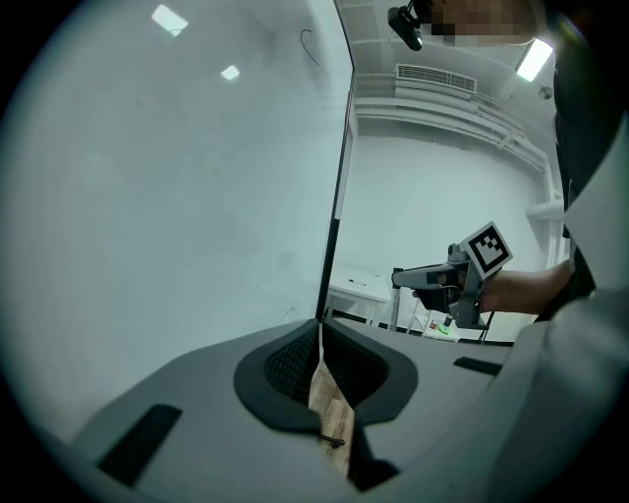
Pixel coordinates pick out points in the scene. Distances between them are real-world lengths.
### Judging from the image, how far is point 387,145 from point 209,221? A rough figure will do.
93 in

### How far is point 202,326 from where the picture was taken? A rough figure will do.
The depth is 4 in.

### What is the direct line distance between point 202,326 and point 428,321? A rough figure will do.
roughly 59 in

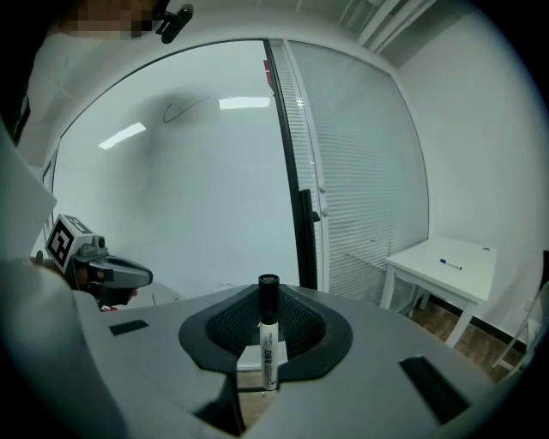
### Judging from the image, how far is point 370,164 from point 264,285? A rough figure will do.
33 in

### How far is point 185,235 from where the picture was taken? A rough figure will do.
The depth is 9 in.

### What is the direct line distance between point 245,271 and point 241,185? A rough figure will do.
roughly 7 in

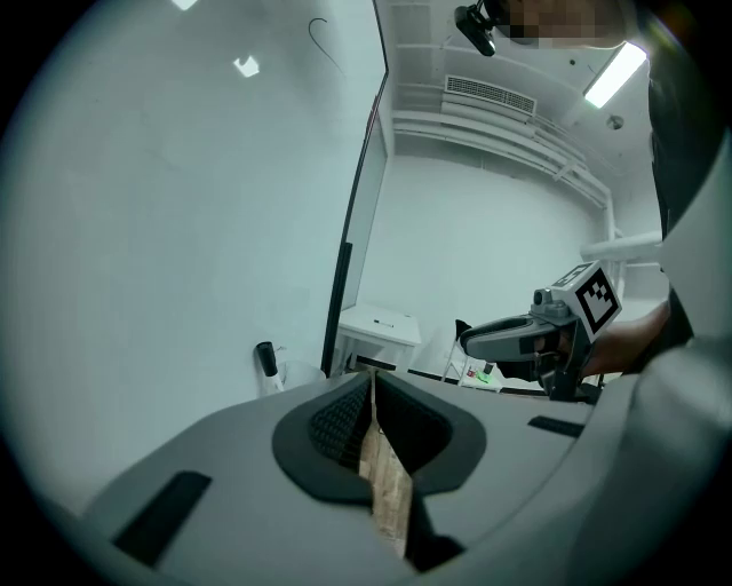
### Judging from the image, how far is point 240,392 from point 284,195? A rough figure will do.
9 in

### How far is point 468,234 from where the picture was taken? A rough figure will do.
The depth is 68 in.

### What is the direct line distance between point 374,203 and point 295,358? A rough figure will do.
roughly 70 in

